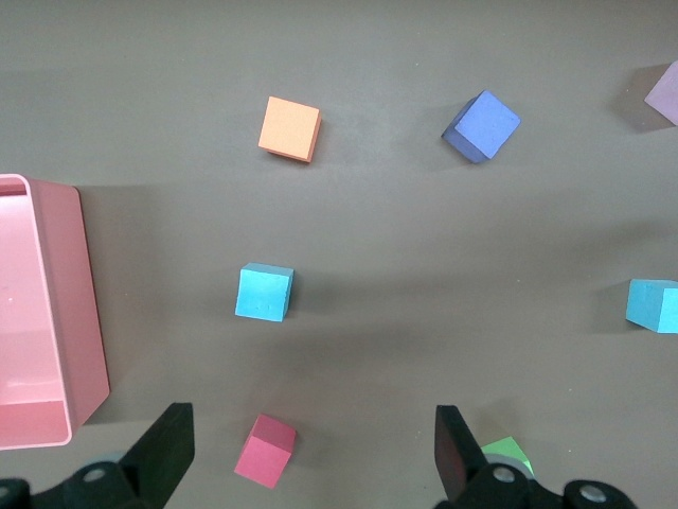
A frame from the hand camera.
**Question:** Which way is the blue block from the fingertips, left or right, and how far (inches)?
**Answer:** Left: 3.5 inches

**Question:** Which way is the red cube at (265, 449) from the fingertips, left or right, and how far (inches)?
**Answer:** Left: 3.7 inches

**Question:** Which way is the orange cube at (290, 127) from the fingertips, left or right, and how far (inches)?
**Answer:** Left: 2.0 inches

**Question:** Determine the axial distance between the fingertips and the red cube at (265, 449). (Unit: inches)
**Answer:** 14.3 inches

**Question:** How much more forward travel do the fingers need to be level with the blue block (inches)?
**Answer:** 13.8 inches

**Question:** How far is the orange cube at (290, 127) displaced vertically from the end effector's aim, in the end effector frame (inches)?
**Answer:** Up: 7.4 inches

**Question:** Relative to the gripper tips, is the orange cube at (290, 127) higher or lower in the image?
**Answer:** Higher

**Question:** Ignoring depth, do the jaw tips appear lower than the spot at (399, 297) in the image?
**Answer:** Yes

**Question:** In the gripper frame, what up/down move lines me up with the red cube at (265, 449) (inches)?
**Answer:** Down: 8.8 inches

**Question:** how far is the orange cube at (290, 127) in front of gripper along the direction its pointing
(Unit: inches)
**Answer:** 13.3 inches

